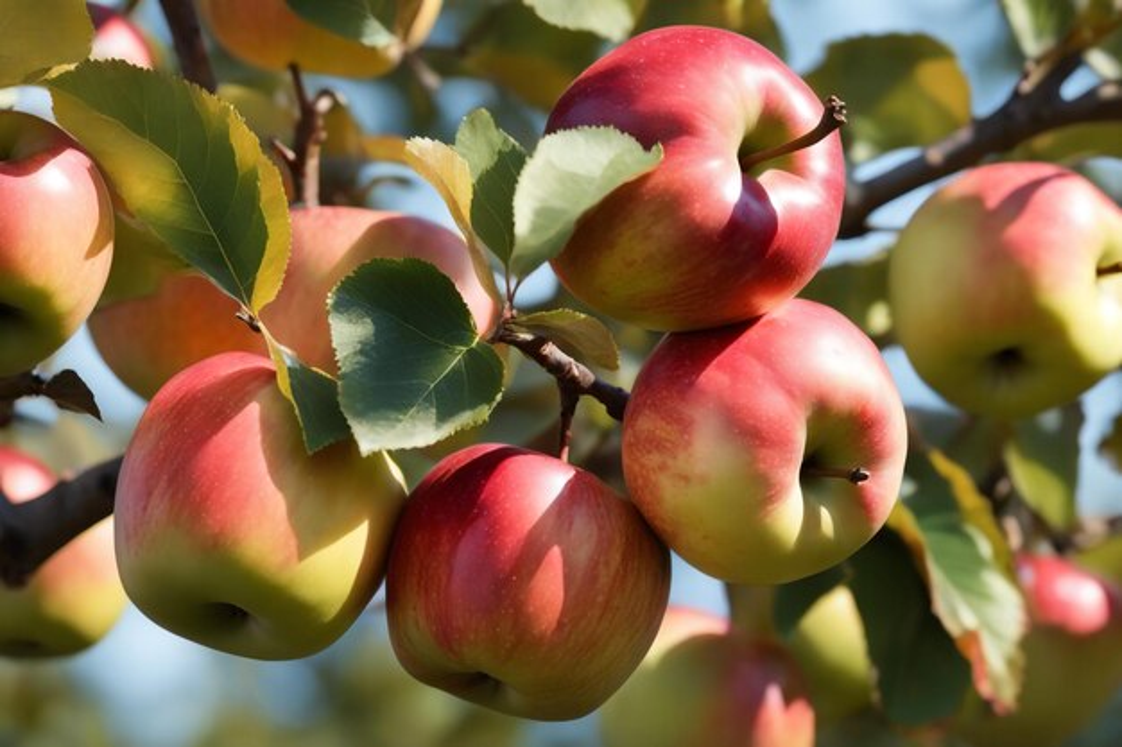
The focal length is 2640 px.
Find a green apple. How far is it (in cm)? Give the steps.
Position in the image: (250, 518)
Endpoints: (160, 389), (332, 640)
Size in the image = √((332 − 160)² + (640 − 389)²) = 304 px
True size ≈ 7.3 cm
Distance = focal length × true size ÷ size in the image = 2640 × 7.3 ÷ 304 = 63.4 cm
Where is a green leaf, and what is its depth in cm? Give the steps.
Position in the image: (966, 574)
Endpoints: (925, 459), (1013, 703)
Size in the image = √((1013 − 925)² + (703 − 459)²) = 259 px
True size ≈ 8.1 cm
Distance = focal length × true size ÷ size in the image = 2640 × 8.1 ÷ 259 = 82.6 cm
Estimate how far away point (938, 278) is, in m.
0.824
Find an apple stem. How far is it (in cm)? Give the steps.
Position in the image: (803, 140)
Endpoints: (744, 171), (845, 110)
Size in the image = √((845 − 744)² + (171 − 110)²) = 118 px
True size ≈ 2.9 cm
Distance = focal length × true size ÷ size in the image = 2640 × 2.9 ÷ 118 = 64.9 cm
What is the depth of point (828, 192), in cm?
66.3
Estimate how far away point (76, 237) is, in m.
0.658
